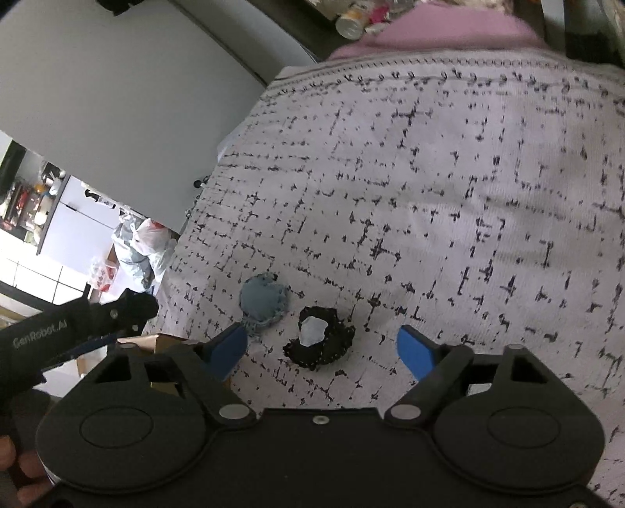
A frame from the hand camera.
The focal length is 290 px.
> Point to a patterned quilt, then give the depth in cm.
469,195, 20.8 cm
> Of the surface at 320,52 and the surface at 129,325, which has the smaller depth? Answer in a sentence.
The surface at 129,325 is nearer the lens.
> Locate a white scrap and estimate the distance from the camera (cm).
313,331, 23.8 cm
